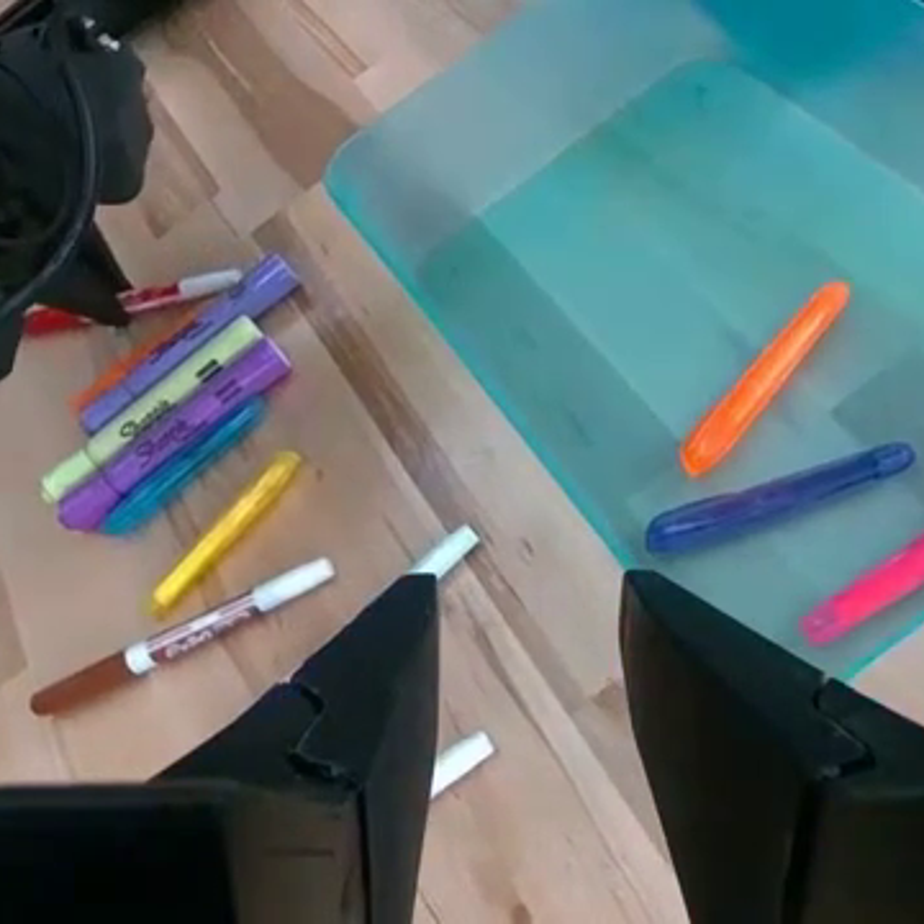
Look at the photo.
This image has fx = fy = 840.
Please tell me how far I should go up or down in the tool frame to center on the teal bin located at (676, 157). up: 5.3cm
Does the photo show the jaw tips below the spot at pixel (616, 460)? yes
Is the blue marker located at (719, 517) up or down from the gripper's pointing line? down
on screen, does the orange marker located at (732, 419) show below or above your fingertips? above
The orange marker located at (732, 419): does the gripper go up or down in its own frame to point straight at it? down
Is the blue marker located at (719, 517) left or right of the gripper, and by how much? right: 7.5cm
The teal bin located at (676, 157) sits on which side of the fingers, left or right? right
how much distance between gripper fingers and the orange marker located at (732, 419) roughly 19.8cm
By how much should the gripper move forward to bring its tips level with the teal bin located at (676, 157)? roughly 27.3cm
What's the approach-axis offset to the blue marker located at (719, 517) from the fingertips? roughly 15.5cm
